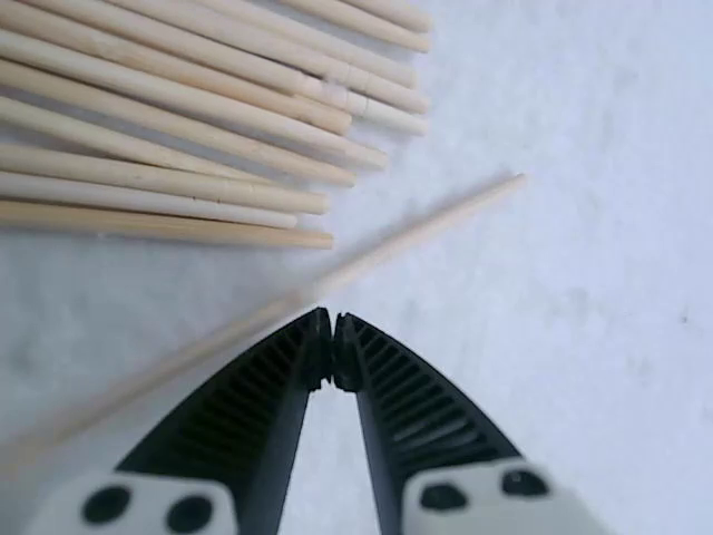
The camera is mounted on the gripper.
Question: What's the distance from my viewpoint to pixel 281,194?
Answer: ~165mm

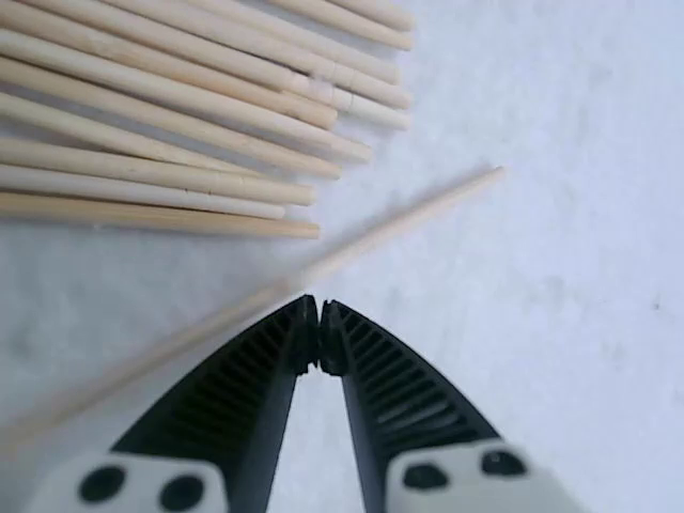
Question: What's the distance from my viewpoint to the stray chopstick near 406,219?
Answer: ~188mm

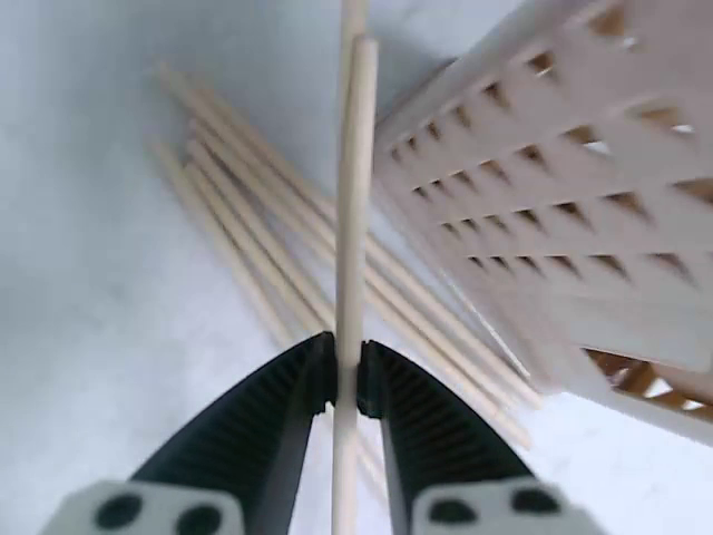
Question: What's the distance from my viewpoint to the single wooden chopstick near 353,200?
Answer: ~126mm

